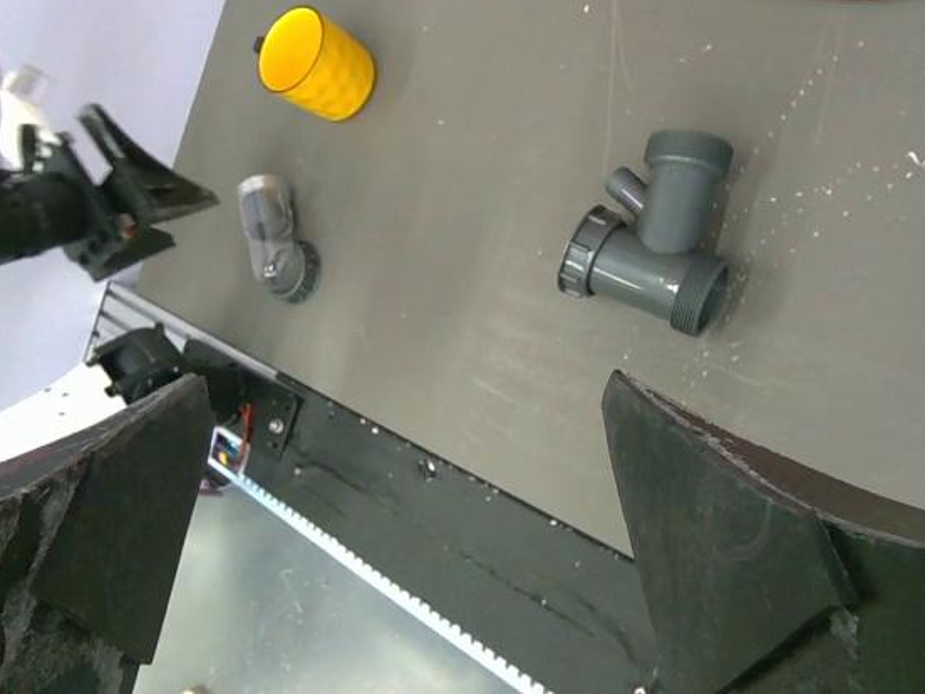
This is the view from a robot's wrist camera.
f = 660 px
### For someone standing in front of the camera and facing it, is the dark grey T-shaped fitting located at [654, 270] to their right or left?
Left

### On which side should I place a label so it sits over the dark grey T-shaped fitting, right or left?
Right

